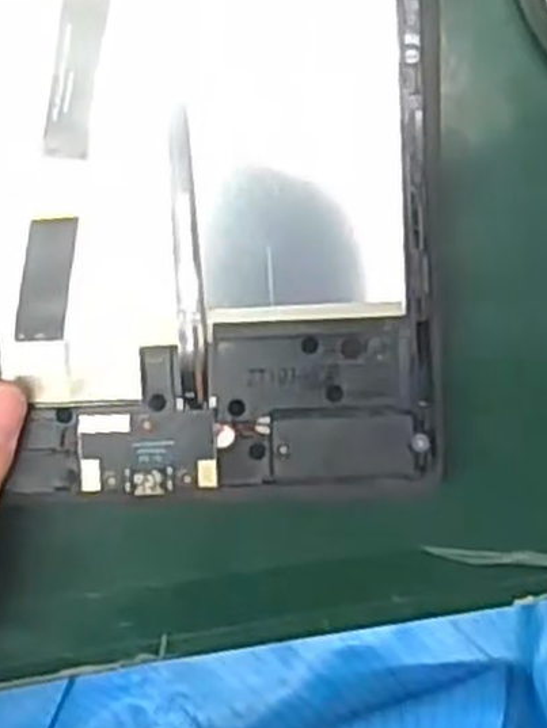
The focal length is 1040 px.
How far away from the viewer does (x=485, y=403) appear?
0.316 meters

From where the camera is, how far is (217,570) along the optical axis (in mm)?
320

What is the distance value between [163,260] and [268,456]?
2.33 inches

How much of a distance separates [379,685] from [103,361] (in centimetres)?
21.0

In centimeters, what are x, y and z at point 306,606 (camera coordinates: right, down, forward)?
(0.9, 7.0, 32.2)

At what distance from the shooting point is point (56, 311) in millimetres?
276

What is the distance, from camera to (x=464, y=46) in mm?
293

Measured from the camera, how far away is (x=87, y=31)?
263 millimetres

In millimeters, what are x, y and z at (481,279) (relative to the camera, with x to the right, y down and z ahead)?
(60, -25, 311)

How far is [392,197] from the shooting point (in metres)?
0.274

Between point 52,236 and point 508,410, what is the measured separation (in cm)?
14.2

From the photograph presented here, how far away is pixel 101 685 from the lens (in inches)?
17.41

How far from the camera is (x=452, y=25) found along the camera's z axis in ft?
0.956

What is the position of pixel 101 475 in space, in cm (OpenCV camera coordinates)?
(-4.7, 2.9, 28.2)

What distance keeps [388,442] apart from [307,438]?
0.070 ft

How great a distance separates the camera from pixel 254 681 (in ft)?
1.435

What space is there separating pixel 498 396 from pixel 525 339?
0.060 ft

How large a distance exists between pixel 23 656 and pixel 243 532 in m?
0.074
